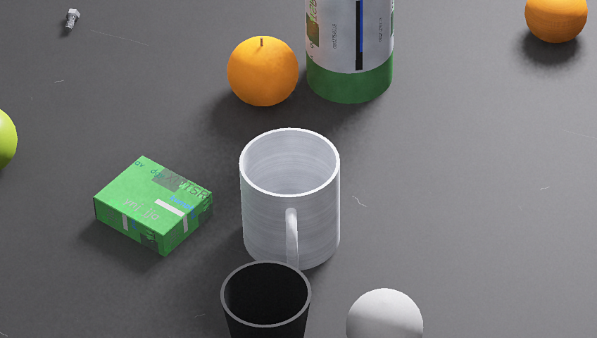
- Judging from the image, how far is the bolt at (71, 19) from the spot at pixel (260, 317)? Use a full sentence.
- The bolt at (71, 19) and the spot at pixel (260, 317) are 0.48 meters apart.
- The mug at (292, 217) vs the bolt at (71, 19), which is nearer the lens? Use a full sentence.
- Measured from the camera, the closer of the mug at (292, 217) and the bolt at (71, 19) is the mug.
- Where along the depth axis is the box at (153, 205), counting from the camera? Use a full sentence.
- The picture puts the box at (153, 205) at a depth of 1.69 meters.
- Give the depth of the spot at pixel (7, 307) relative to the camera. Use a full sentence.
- Relative to the camera, the spot at pixel (7, 307) sits at a depth of 1.64 meters.
